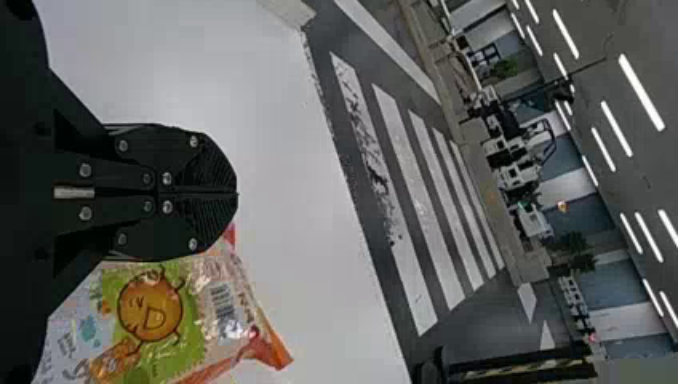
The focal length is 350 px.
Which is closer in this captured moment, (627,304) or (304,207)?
(304,207)

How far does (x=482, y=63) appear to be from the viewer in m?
14.07

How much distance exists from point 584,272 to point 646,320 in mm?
2084

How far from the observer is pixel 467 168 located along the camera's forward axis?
20.503 feet

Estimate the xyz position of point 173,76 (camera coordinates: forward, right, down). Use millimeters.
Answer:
(364, -180, -121)

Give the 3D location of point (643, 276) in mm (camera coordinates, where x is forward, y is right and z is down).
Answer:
(10855, 9429, 2699)

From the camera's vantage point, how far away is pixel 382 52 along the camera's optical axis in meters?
4.36

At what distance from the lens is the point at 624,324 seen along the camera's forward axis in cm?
1135.0

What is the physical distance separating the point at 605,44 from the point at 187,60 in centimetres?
715.7

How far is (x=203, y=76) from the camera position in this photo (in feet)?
1.32

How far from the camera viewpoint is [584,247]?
1228.3 cm

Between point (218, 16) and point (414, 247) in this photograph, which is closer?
point (218, 16)

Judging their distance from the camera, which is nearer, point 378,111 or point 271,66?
point 271,66

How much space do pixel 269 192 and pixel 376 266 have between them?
182.7 cm

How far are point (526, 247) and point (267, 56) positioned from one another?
9.56 meters

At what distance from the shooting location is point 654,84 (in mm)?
4550

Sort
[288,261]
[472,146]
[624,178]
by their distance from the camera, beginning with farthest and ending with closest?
1. [624,178]
2. [472,146]
3. [288,261]

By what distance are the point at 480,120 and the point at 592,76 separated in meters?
2.86

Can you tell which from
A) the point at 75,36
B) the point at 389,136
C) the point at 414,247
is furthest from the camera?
the point at 389,136

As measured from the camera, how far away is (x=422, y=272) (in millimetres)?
2735

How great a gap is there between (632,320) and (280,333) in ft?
49.25

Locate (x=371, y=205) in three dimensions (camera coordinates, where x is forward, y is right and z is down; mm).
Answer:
(2434, 191, 106)

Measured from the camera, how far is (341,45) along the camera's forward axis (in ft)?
10.35
